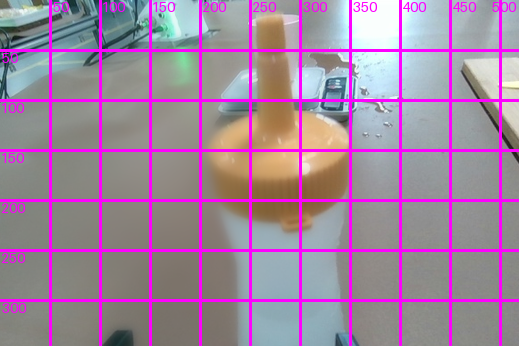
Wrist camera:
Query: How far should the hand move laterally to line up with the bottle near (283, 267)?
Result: Roughly 2.0 centimeters right.
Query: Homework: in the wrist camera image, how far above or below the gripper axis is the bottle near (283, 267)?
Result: It's 4.2 centimeters up.
